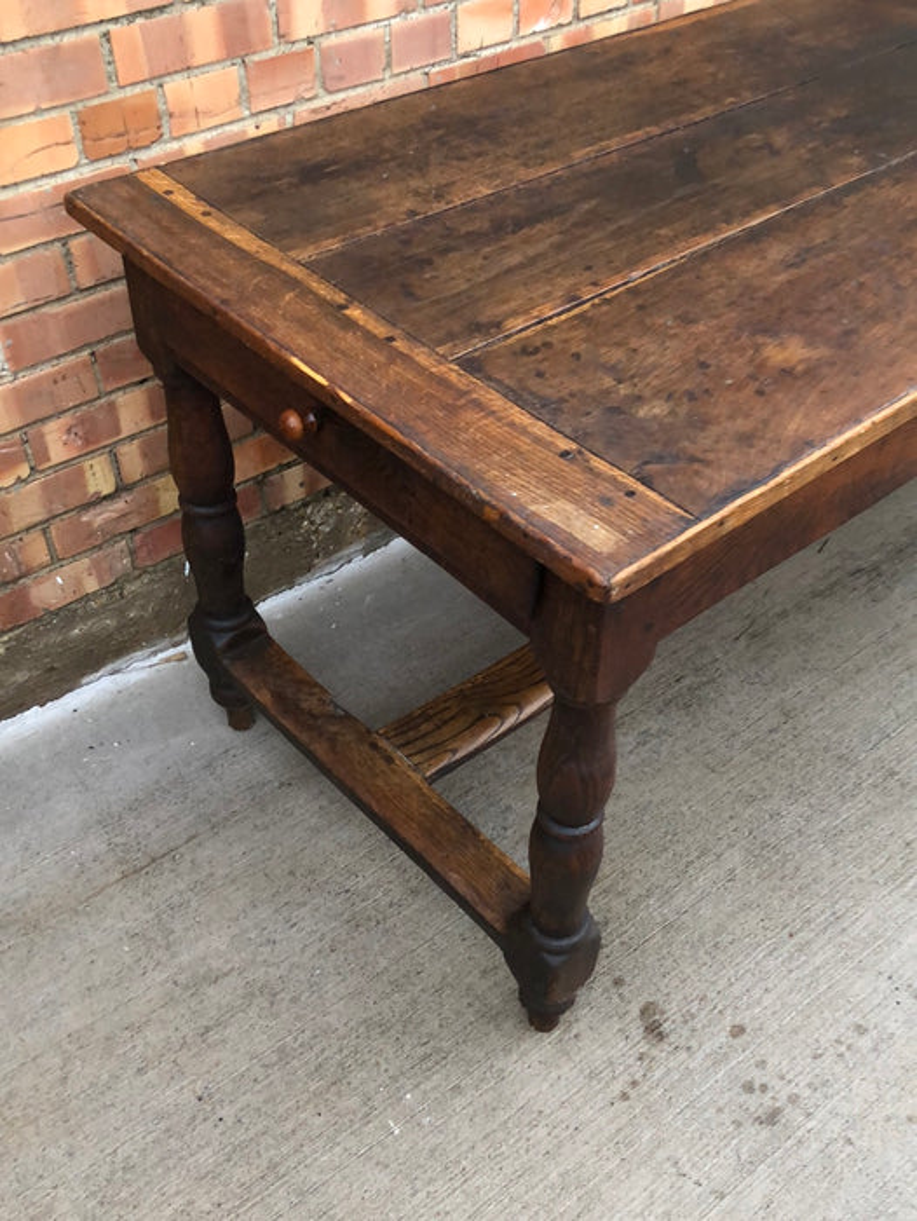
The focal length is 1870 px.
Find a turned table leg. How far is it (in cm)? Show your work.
Location: (570, 796)
Edges: (543, 1030), (591, 604)
Apparent span = √((591 − 543)² + (1030 − 604)²) = 429 px
True span ≈ 48.3 cm
Distance = focal length × true span ÷ apparent span = 1870 × 48.3 ÷ 429 = 210.5 cm
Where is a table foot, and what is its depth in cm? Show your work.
Location: (550, 967)
Edges: (543, 1030), (553, 937)
Apparent span = √((553 − 543)² + (1030 − 937)²) = 94 px
True span ≈ 11.5 cm
Distance = focal length × true span ÷ apparent span = 1870 × 11.5 ÷ 94 = 228.8 cm
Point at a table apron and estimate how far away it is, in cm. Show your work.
Location: (339, 450)
Edges: (126, 272), (534, 600)
Apparent span = √((534 − 126)² + (600 − 272)²) = 523 px
True span ≈ 58.8 cm
Distance = focal length × true span ÷ apparent span = 1870 × 58.8 ÷ 523 = 210.2 cm
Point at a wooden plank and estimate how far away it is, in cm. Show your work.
Location: (387, 382)
Edges: (84, 189), (638, 555)
Apparent span = √((638 − 84)² + (555 − 189)²) = 664 px
True span ≈ 70.2 cm
Distance = focal length × true span ÷ apparent span = 1870 × 70.2 ÷ 664 = 197.7 cm
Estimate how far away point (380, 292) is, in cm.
212.1
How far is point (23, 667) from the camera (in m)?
2.781
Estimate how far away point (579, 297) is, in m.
2.114
